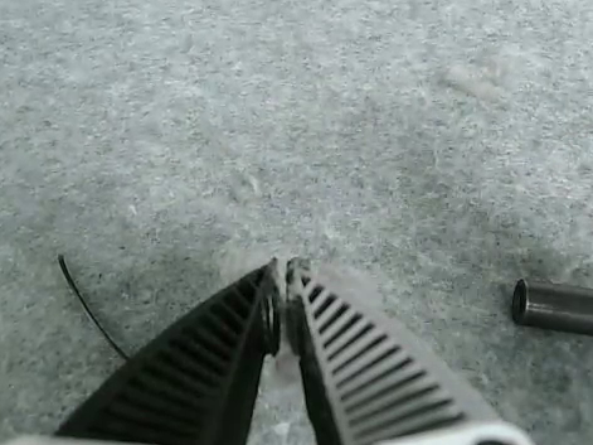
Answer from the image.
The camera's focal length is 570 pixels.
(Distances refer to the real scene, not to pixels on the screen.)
Operator: How far are point (47, 323) and point (437, 422) from each other? Reply in plain English.
Robot: Straight line: 18.1 cm.
Operator: How far from the camera would you say point (47, 323) is? Reply in plain English.
Robot: The camera is 22.2 cm from point (47, 323).
Operator: Is it more than 15 cm from the camera to point (437, 422)? Return a boolean.
Robot: false
Operator: What distance separates point (443, 199) from the camera? Reply in plain English.
Robot: It's 25.8 cm away.
Operator: Say whether point (433, 139) is located less than 20 cm from the camera that shot this. Return a boolean.
Robot: false
Operator: what is distance of point (574, 59) to the camera
Reply in plain English.
Robot: It's roughly 31.9 cm from the lens.
Operator: So how far is point (443, 199) from point (48, 250)? Reply in plain English.
Robot: It's about 17.4 cm.
Operator: Checking: how far is point (48, 250) from my camera right now? Reply in plain English.
Robot: Roughly 24.1 cm.
